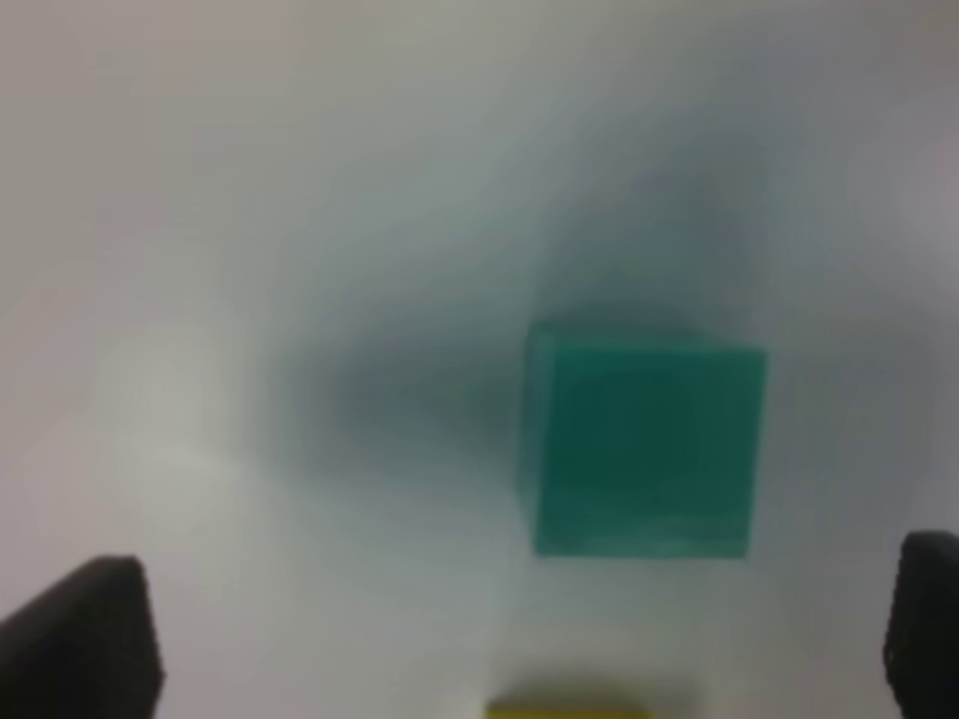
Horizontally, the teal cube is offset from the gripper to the right.
